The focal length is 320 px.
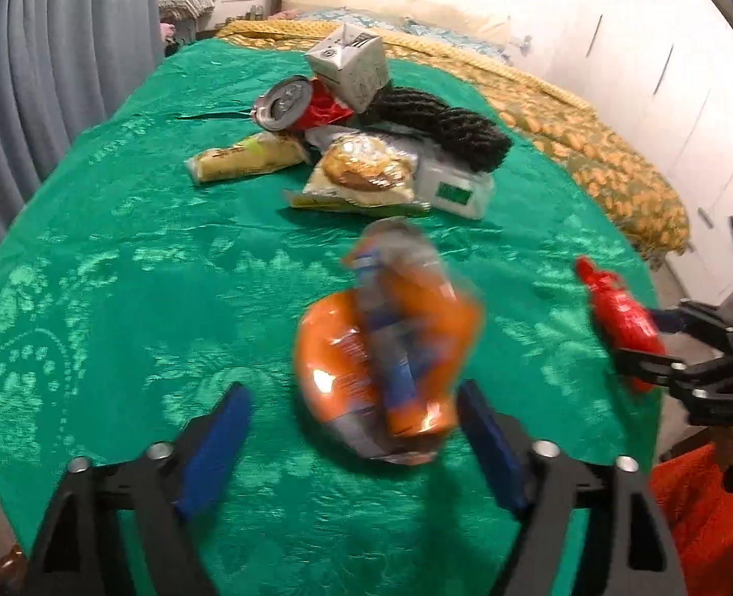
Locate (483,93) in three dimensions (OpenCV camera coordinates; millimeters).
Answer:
(271, -471, 575)

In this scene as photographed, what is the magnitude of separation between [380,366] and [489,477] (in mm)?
52

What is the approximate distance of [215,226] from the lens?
0.179 meters

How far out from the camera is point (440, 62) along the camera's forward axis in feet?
2.538

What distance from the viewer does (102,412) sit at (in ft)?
0.321

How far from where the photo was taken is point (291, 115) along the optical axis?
20.5 cm

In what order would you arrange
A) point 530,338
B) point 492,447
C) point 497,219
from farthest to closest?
point 497,219 > point 530,338 > point 492,447

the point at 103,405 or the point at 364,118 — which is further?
the point at 364,118

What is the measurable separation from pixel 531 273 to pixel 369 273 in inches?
5.85

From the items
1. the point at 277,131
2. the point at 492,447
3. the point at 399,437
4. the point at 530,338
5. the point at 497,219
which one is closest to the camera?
the point at 492,447

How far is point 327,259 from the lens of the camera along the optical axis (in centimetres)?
17.5

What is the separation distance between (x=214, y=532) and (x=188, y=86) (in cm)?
56.1

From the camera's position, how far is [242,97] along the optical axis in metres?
0.335

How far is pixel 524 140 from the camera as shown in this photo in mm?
413

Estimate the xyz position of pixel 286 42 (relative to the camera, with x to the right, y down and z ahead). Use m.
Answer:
(-0.230, -0.770, 0.687)

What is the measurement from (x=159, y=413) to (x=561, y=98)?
173.2 cm

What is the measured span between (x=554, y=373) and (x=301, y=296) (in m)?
0.149

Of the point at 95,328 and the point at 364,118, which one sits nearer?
the point at 95,328

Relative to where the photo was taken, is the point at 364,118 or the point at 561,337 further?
the point at 364,118

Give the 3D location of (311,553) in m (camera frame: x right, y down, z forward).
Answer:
(-0.019, 0.094, 0.086)

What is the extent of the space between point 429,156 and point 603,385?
0.198 meters

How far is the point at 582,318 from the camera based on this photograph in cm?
18.7

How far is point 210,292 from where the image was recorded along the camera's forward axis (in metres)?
0.150
